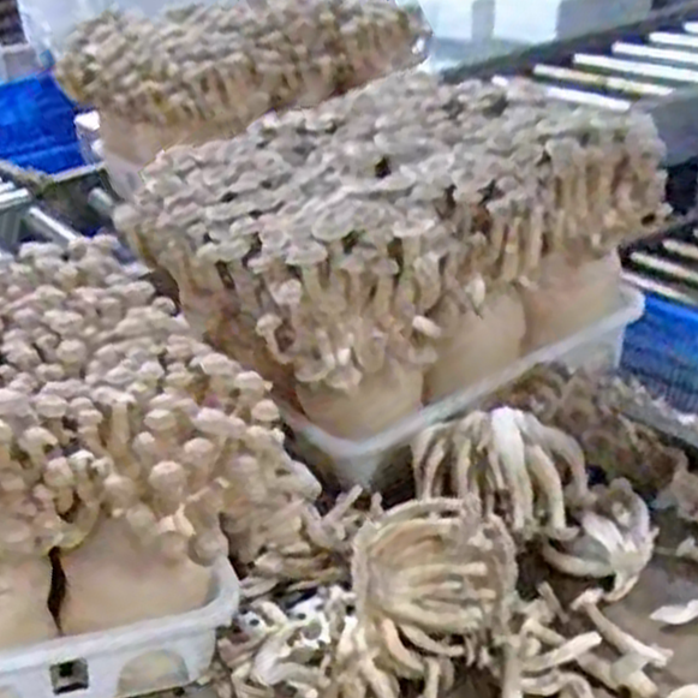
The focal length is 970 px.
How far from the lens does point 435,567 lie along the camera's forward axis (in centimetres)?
78.4

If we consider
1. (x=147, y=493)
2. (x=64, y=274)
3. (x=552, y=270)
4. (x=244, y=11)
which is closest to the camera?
(x=147, y=493)

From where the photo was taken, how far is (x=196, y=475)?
0.707 metres

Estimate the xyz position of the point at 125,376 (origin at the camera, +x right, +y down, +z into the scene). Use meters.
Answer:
(-0.175, 0.021, 0.743)

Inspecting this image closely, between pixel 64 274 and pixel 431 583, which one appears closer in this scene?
pixel 431 583

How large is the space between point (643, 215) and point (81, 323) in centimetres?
64.4

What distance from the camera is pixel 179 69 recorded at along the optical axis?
55.86 inches

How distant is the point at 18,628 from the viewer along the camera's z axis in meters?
0.780

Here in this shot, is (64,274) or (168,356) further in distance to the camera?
(64,274)

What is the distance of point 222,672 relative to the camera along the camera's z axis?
0.843 m

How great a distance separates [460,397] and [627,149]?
306mm

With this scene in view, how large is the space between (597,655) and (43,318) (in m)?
0.566

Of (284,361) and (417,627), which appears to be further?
(284,361)

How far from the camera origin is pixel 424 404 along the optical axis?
1.067 m

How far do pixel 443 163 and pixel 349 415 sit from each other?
27.4 centimetres

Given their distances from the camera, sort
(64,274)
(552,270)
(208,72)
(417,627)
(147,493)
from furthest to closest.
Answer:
1. (208,72)
2. (552,270)
3. (64,274)
4. (417,627)
5. (147,493)

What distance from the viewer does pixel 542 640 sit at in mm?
842

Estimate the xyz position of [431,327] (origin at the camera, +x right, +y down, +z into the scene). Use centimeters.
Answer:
(8.1, -2.0, 99.6)

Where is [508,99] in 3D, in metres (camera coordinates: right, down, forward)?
(0.185, -0.294, 1.223)

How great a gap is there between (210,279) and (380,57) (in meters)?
0.641

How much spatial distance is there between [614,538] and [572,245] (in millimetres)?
354

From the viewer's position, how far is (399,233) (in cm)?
92.4

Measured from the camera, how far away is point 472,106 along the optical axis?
1236 mm
